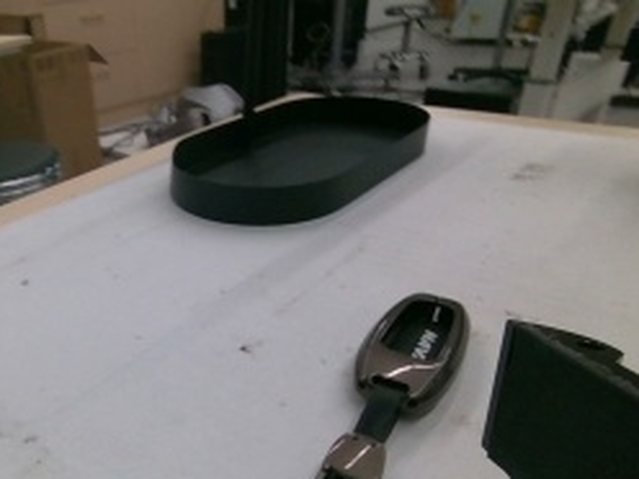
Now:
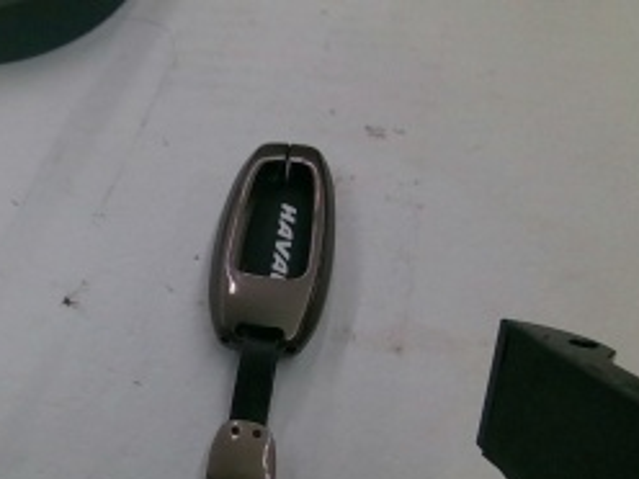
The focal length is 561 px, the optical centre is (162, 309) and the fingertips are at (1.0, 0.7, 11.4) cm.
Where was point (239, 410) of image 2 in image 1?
[361, 428]
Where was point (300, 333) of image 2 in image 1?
[422, 394]
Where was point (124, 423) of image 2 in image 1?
[265, 423]
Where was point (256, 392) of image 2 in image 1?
[378, 421]
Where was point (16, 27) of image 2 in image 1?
[255, 203]
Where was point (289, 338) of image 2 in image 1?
[413, 395]
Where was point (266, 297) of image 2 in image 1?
[401, 365]
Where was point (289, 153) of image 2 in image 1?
[438, 299]
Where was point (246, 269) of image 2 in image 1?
[389, 347]
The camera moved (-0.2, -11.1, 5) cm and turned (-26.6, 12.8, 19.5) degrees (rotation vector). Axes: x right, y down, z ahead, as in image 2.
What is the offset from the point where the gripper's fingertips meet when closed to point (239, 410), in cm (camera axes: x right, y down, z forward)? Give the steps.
In image 1: (361, 428)
Lens distortion: small
Without the rotation = (361, 428) rotated by (26.6, -12.8, -19.5) degrees = (216, 115)
Shift in y = 115 - 410 = -295 px
Pixels from centre = 115 - 309 = -194 px
Depth = (focal length * move down - pixels from centre * move ahead) / shift = (561 * (-11.1) - (-194) * 5) / (-295) = (-6227.1 - (-970)) / (-295) = -5257.1 / (-295) = 17.8 cm
Right of the camera = (x - centre x) * depth / focal length = (239 - 162) * 17.8 / 561 = 2.4 cm
Down from the camera = (y - centre y) * depth / focal length = (410 - 309) * 17.8 / 561 = 3.2 cm
From the fingertips = (right, down, depth) - fingertips = (2.4, 3.2, 17.8) - (1.0, 0.7, 11.4) = (1.4, 2.5, 6.4) cm
Between the fingers? no
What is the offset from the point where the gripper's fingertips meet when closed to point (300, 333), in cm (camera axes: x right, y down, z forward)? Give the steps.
In image 1: (422, 394)
Lens distortion: small
Without the rotation = (422, 394) rotated by (26.6, -12.8, -19.5) degrees = (263, 62)
Shift in y = 62 - 333 = -271 px
Pixels from centre = 62 - 309 = -247 px
Depth = (focal length * move down - pixels from centre * move ahead) / shift = (561 * (-11.1) - (-247) * 5) / (-271) = (-6227.1 - (-1235)) / (-271) = -4992.1 / (-271) = 18.4 cm
Right of the camera = (x - centre x) * depth / focal length = (300 - 162) * 18.4 / 561 = 4.5 cm
Down from the camera = (y - centre y) * depth / focal length = (333 - 309) * 18.4 / 561 = 0.8 cm
From the fingertips = (right, down, depth) - fingertips = (4.5, 0.8, 18.4) - (1.0, 0.7, 11.4) = (3.5, 0.1, 7.0) cm
Between the fingers? no
